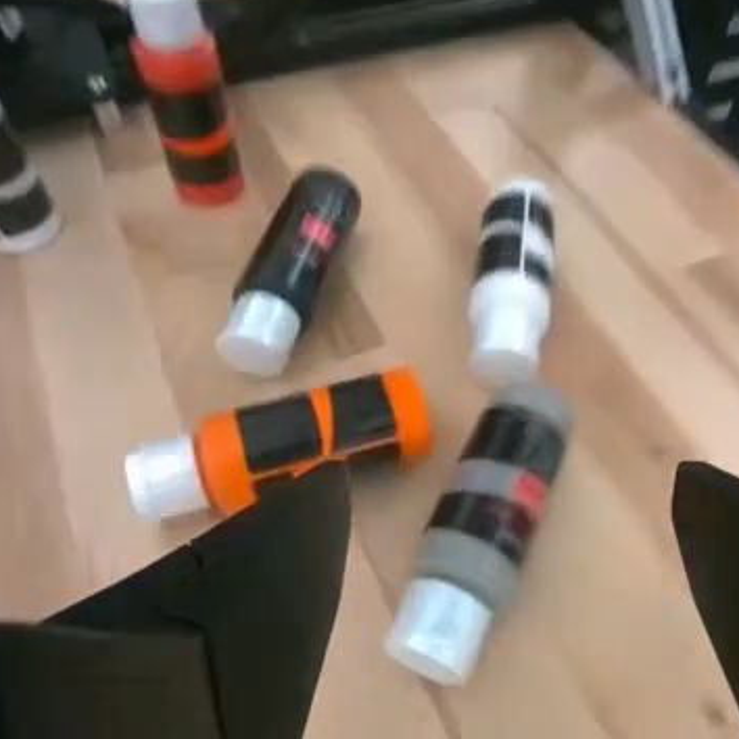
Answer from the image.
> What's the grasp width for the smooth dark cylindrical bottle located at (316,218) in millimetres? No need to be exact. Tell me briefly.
Somewhere near 30 millimetres.
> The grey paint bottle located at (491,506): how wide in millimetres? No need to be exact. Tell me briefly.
30 millimetres, roughly.
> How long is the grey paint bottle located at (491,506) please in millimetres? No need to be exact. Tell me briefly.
around 102 millimetres
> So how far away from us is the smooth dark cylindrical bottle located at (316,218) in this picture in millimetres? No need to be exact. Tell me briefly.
It's roughly 286 millimetres from the lens.
